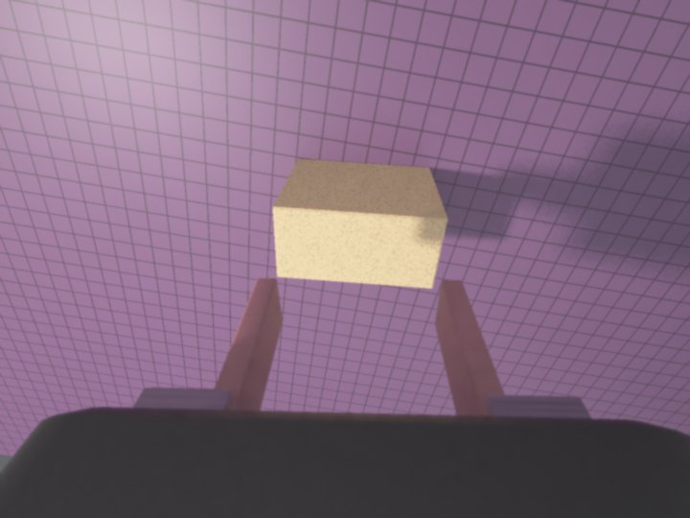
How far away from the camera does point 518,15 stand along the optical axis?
0.542 feet

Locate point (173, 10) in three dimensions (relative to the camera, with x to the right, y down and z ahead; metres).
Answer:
(-0.078, -0.113, 0.172)

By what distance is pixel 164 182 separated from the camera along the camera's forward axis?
21.9 centimetres

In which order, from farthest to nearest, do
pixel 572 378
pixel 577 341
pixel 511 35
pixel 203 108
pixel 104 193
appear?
pixel 572 378, pixel 577 341, pixel 104 193, pixel 203 108, pixel 511 35

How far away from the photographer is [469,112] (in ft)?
0.616

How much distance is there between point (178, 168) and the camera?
214 mm

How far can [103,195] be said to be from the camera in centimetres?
22.6

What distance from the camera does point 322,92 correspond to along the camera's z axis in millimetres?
187

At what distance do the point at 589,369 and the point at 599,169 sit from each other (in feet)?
0.519

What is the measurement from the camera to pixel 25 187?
8.93 inches

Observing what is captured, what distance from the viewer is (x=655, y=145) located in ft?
0.625

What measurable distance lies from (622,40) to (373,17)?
0.111 m

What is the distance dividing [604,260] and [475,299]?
78 mm

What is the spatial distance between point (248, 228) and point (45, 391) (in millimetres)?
270

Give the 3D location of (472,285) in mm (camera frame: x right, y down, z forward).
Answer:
(83, 17, 244)

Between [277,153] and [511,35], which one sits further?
[277,153]

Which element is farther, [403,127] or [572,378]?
[572,378]

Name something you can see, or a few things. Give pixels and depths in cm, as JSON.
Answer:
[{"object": "box", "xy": [359, 223], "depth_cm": 15.5}]
